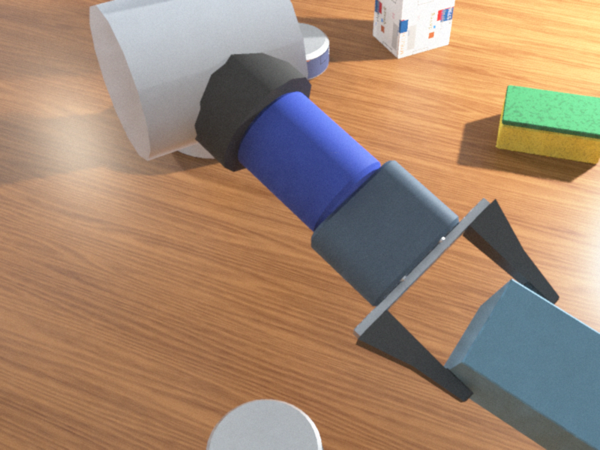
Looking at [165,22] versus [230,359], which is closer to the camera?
[165,22]

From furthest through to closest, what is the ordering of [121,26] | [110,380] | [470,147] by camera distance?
[470,147]
[110,380]
[121,26]

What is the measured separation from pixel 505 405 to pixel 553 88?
0.513 m

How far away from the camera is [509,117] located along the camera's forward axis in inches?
28.22

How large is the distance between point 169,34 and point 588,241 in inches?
16.64

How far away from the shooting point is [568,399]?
0.380 m

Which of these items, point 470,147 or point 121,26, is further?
point 470,147

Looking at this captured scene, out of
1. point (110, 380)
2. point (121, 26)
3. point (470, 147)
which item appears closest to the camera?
point (121, 26)

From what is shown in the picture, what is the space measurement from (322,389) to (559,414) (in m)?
0.204

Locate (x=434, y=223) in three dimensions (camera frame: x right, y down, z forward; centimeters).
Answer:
(8.2, -0.1, 43.5)

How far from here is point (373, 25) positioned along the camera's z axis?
895mm

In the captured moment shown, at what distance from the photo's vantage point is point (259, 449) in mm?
368

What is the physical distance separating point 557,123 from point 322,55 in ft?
0.902

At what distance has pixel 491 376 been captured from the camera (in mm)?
384

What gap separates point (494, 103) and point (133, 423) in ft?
1.711

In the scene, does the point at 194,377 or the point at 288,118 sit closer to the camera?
the point at 288,118

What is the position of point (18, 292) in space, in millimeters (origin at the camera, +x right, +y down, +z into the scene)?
(-244, 58, 615)

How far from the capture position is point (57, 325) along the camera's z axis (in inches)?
23.18

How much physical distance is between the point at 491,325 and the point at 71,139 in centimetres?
53.4

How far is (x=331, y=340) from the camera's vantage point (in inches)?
22.54

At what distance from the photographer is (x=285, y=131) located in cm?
44.0

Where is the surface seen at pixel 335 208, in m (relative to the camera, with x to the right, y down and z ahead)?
(0.022, -0.010, 0.440)

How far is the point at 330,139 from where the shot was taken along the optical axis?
0.441 m
